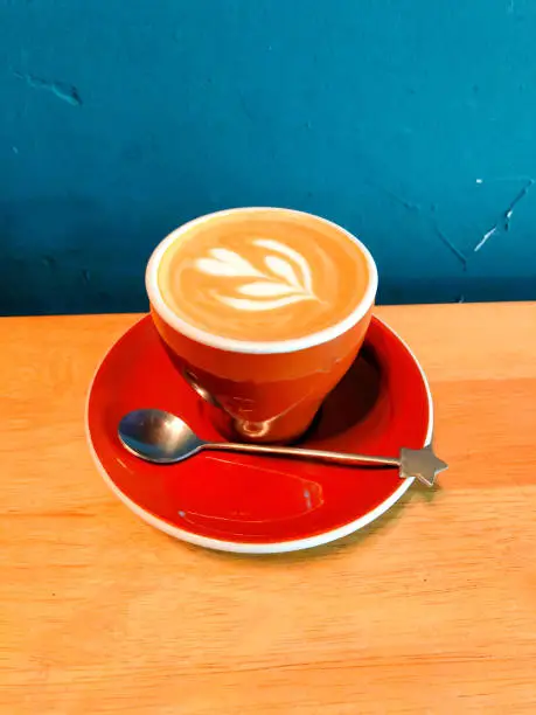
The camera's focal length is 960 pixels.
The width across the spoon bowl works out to two centimetres.
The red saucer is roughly fourteen centimetres across.
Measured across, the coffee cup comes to nine centimetres.
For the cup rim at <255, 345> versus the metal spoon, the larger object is the metal spoon.
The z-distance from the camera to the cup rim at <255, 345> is thirty-five centimetres.
